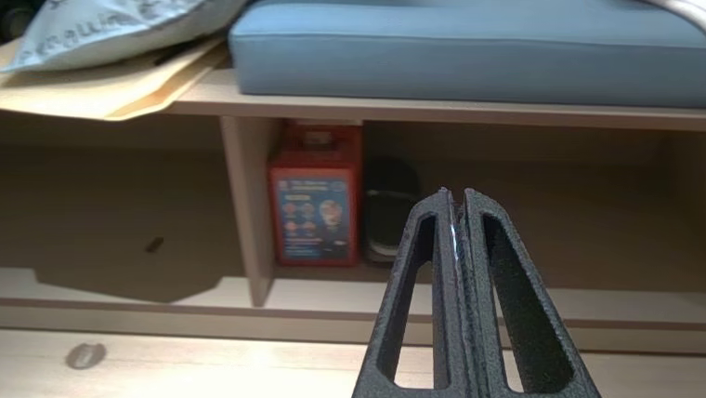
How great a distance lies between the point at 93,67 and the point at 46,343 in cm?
47.7

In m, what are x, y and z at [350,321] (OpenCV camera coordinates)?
(0.000, 0.197, 0.977)

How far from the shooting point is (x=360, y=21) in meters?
0.767

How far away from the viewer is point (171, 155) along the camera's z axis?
1398 millimetres

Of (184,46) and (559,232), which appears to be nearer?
(184,46)

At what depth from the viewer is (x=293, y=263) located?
3.464 ft

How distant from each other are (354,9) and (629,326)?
25.26 inches

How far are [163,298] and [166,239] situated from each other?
0.518 ft

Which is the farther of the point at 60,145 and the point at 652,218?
the point at 60,145

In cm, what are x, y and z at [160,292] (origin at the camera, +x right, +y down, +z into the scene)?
(-31.5, 15.5, 102.7)

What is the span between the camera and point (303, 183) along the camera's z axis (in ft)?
3.206

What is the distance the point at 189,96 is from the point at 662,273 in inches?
32.30

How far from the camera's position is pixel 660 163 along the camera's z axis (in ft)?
4.206

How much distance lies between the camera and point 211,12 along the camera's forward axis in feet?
2.711

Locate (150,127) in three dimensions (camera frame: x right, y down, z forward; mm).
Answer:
(-437, -154, 1378)

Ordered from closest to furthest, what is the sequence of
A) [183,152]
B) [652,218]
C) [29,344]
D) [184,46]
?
[184,46] → [29,344] → [652,218] → [183,152]

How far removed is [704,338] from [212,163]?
102.1cm

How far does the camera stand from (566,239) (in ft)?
3.625

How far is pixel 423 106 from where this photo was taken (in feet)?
2.530

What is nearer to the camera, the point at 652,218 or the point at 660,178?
the point at 652,218

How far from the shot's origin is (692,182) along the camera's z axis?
1.130m

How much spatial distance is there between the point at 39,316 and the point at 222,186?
41.4cm

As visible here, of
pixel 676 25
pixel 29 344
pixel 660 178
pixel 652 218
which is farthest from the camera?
pixel 660 178
